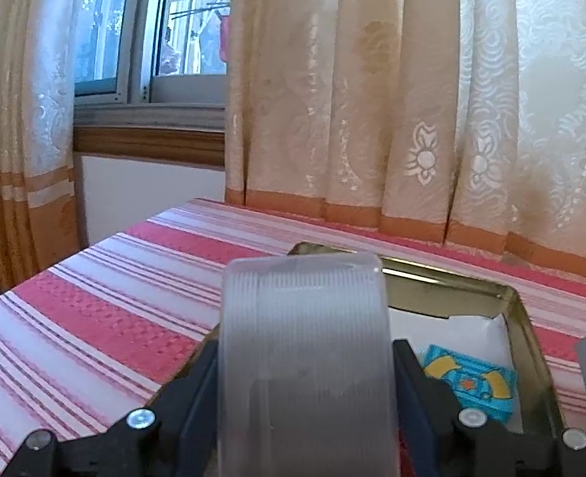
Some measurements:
From the camera's point of view, is pixel column 148, row 228 more than 110 cm away? Write 1 for yes and 0 for no.

0

What distance is pixel column 476, row 454 from the camera at in centimeters?

6.0 cm

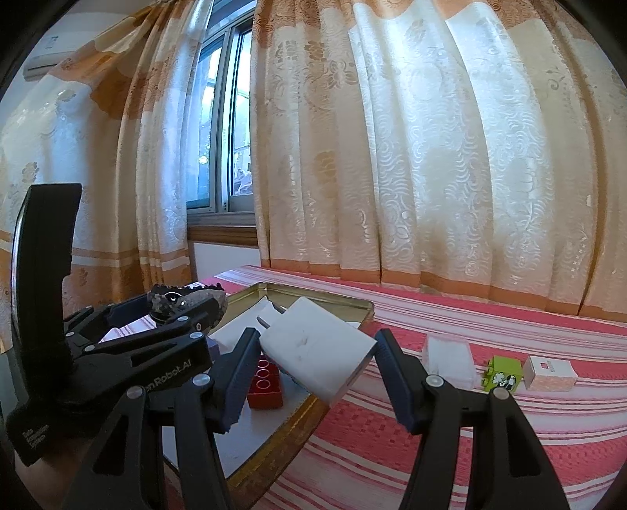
From the camera's point of view, is pixel column 199, row 211 more than 200 cm away? Write 1 for yes and 0 for no.

0

What distance is pixel column 138, row 345 from the camera at in centimeters?

9.5 cm

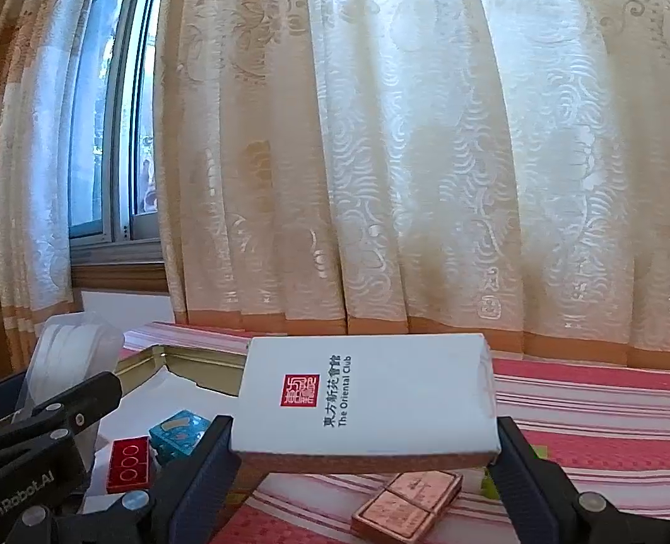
From the camera's point of view, is pixel column 206, row 471 more than 6 cm away? Write 1 for yes and 0 for no.

1

What distance is pixel column 249, row 276 from the camera at in centimeters?

58.9 cm

